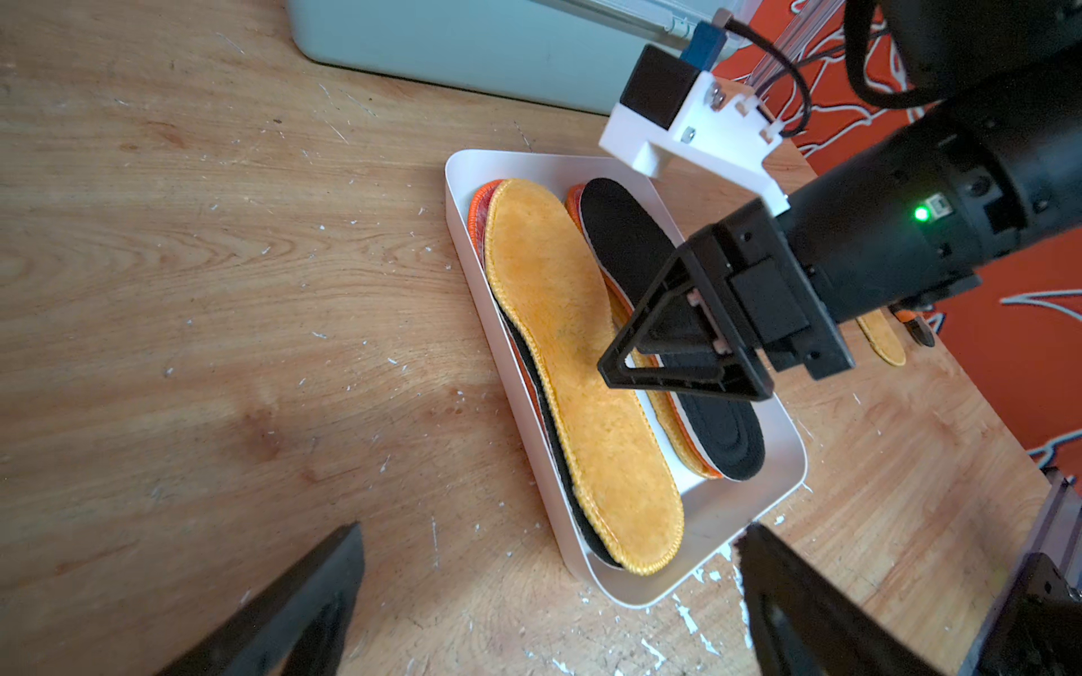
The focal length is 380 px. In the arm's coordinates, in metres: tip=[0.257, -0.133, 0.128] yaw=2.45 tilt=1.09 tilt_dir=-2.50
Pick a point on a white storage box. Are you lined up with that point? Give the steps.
White storage box: at (723, 505)
Where the gripper would land if lowered straight down: (454, 563)
Gap right in the picture ≈ 0.165 m
Gap up in the picture ≈ 0.031 m
Picture right, in the arm's axes = (cos(yaw), sin(yaw)) = (cos(2.45), sin(2.45)) = (-0.770, 0.638)
Picture up, in the arm's axes = (-sin(yaw), cos(yaw)) = (-0.638, -0.770)
Move = gap right × picture right + gap up × picture up = 0.165 × (-0.770, 0.638) + 0.031 × (-0.638, -0.770) = (-0.147, 0.081) m
Goal = tip + move = (0.257, -0.133) + (-0.147, 0.081) = (0.110, -0.052) m
Distance to move = √((-0.147)² + 0.081²) = 0.168 m
Lined up (within 0.02 m)? 0.168 ≥ 0.02, so no
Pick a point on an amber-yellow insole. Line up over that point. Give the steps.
Amber-yellow insole: at (546, 283)
Where the gripper would land if lowered straight down: (454, 563)
Gap right in the picture ≈ 0.032 m
Gap up in the picture ≈ 0.142 m
Picture right, in the arm's axes = (cos(yaw), sin(yaw)) = (cos(2.45), sin(2.45)) = (-0.770, 0.638)
Picture up, in the arm's axes = (-sin(yaw), cos(yaw)) = (-0.638, -0.770)
Move = gap right × picture right + gap up × picture up = 0.032 × (-0.770, 0.638) + 0.142 × (-0.638, -0.770) = (-0.115, -0.089) m
Goal = tip + move = (0.257, -0.133) + (-0.115, -0.089) = (0.142, -0.222) m
Distance to move = √((-0.115)² + (-0.089)²) = 0.145 m
Lined up to begin with (within 0.02 m)? 0.145 ≥ 0.02, so no
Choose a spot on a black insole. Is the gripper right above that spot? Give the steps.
Black insole: at (633, 247)
Where the gripper would land if lowered straight down: (454, 563)
Gap right in the picture ≈ 0.107 m
Gap up in the picture ≈ 0.200 m
Picture right, in the arm's axes = (cos(yaw), sin(yaw)) = (cos(2.45), sin(2.45)) = (-0.770, 0.638)
Picture up, in the arm's axes = (-sin(yaw), cos(yaw)) = (-0.638, -0.770)
Move = gap right × picture right + gap up × picture up = 0.107 × (-0.770, 0.638) + 0.200 × (-0.638, -0.770) = (-0.210, -0.086) m
Goal = tip + move = (0.257, -0.133) + (-0.210, -0.086) = (0.047, -0.219) m
Distance to move = √((-0.210)² + (-0.086)²) = 0.227 m
Lined up (within 0.02 m)? 0.227 ≥ 0.02, so no
